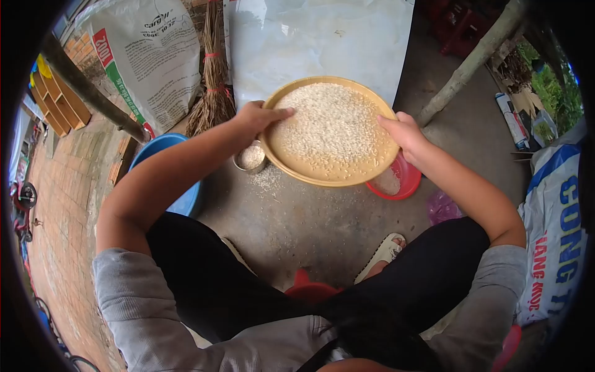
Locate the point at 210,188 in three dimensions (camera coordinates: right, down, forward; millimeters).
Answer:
(-349, 14, 674)

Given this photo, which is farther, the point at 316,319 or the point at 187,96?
the point at 187,96

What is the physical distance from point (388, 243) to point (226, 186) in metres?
0.63

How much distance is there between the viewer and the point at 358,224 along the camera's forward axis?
661 millimetres

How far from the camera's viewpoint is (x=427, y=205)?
68.0cm

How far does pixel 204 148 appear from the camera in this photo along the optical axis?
9.63 inches

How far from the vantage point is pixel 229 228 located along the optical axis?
65.8 centimetres

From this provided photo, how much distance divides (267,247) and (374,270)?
376 mm

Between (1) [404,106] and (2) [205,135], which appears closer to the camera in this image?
(2) [205,135]

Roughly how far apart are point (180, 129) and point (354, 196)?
0.82 metres

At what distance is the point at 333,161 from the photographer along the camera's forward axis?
315 millimetres

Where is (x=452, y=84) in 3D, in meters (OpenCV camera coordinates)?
(0.587, -0.392, 0.488)

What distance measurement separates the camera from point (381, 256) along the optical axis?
0.58 metres

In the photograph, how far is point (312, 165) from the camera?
31.4cm

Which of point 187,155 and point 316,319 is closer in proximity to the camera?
point 187,155

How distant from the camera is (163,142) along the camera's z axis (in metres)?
0.59

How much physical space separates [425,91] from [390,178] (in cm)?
62.9

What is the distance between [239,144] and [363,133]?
222 millimetres

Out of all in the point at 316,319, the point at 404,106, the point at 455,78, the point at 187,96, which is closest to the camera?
the point at 316,319

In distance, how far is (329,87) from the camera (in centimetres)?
38.6

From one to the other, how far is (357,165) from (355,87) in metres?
0.20

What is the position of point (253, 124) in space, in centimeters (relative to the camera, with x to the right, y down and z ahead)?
(-8.0, -10.0, 29.7)

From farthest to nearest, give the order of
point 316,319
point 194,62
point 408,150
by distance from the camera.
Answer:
1. point 194,62
2. point 408,150
3. point 316,319
